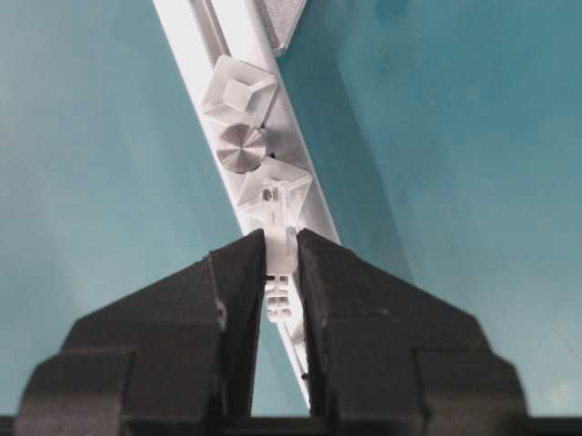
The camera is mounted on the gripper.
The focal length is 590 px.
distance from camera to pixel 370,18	21.4 centimeters
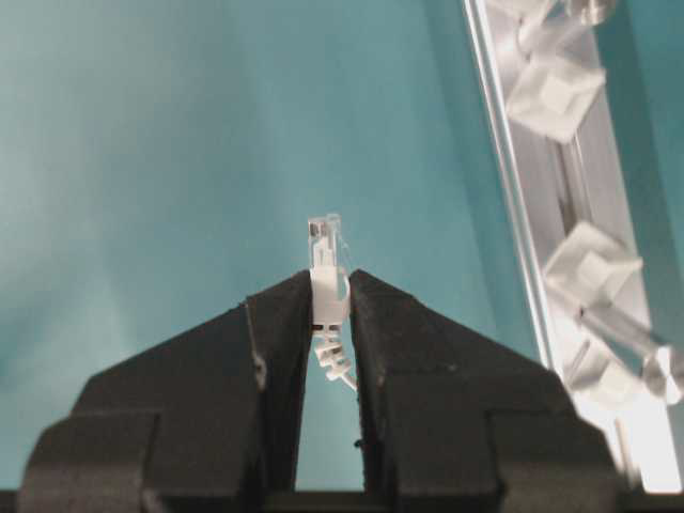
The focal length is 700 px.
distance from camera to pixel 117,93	23.3 centimeters
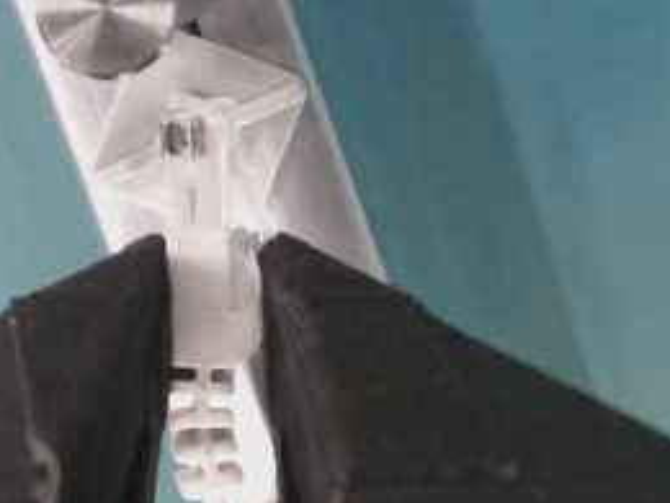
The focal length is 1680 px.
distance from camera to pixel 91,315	12.0 centimeters
